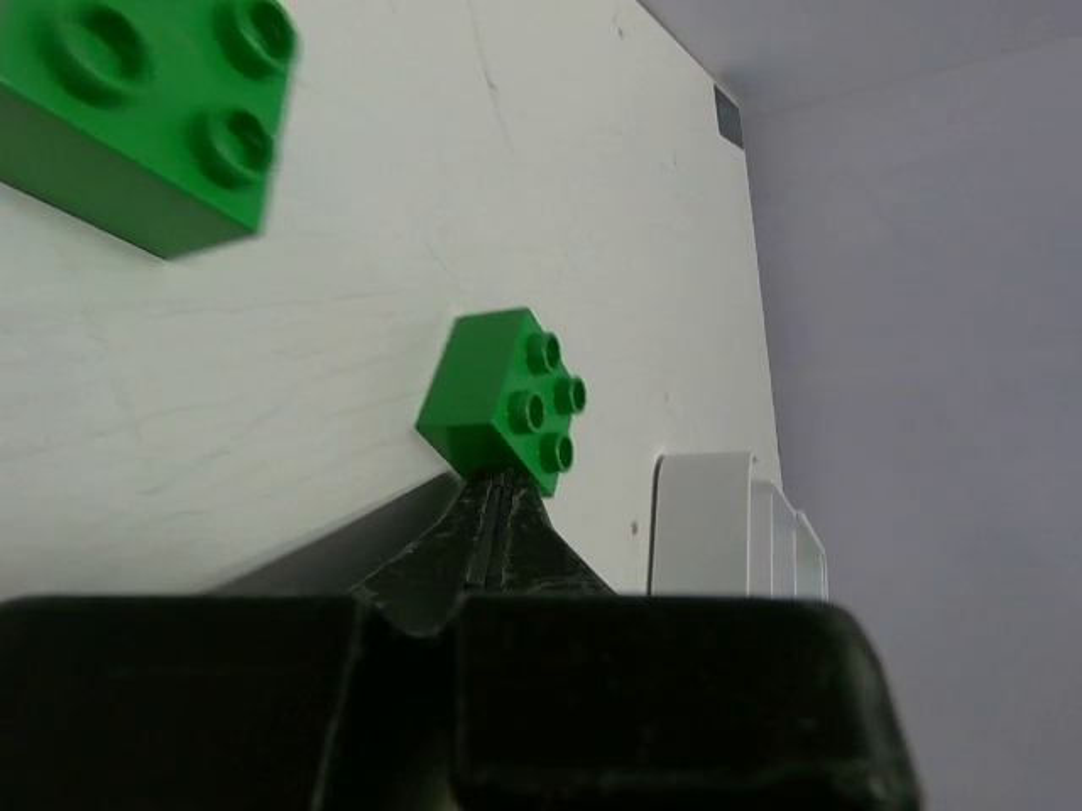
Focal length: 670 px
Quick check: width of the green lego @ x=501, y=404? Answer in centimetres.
3.5 centimetres wide.
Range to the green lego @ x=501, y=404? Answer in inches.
Close to 5.3 inches.
